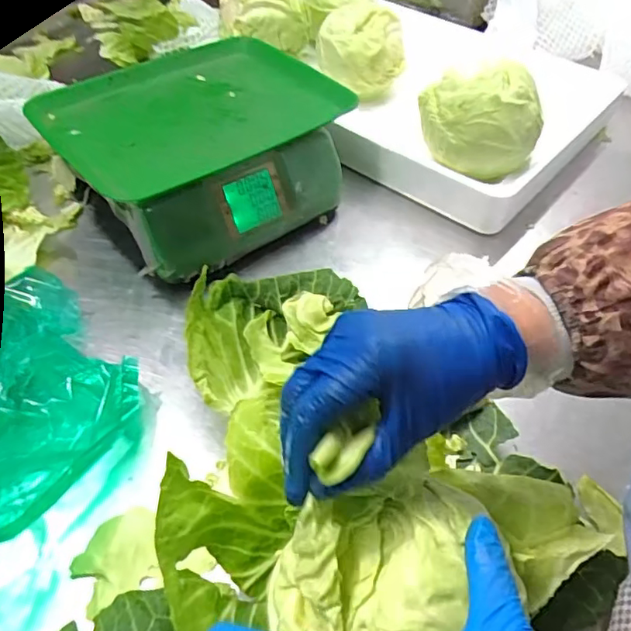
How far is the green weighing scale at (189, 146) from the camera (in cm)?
60.2
